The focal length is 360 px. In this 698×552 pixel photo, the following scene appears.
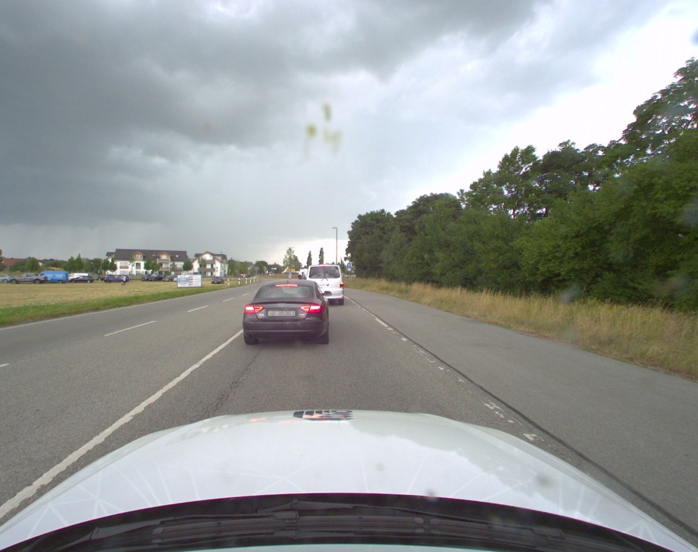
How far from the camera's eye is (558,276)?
1991 centimetres

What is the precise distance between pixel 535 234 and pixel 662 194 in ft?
23.5

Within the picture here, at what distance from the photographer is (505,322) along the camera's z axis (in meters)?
12.5

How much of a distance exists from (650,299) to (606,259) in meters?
2.49

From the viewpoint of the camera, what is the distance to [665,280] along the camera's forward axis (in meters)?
14.6

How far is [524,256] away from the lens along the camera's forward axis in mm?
18129

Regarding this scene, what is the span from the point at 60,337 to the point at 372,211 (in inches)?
2896

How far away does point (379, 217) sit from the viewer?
70474mm

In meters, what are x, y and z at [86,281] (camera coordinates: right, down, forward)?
(-52.28, 1.01, 67.66)

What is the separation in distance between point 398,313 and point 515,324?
4.14 metres

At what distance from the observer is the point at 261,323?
696cm

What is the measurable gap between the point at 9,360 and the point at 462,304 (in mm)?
15768

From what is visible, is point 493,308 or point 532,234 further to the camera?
point 532,234

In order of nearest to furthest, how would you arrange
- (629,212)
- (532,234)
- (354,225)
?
(629,212) → (532,234) → (354,225)

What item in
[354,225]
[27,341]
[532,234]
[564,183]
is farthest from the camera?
[354,225]

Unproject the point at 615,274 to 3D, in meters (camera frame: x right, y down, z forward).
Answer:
(10.66, -0.05, 15.71)

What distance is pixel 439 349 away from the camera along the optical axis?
294 inches

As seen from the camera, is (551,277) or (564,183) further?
(564,183)

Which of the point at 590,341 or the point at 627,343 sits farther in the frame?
the point at 590,341

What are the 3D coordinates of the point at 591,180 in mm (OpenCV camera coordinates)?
(19817, -7797, 31804)

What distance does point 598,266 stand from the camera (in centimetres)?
1658

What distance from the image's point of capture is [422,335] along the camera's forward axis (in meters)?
9.08

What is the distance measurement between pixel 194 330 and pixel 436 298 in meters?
13.5
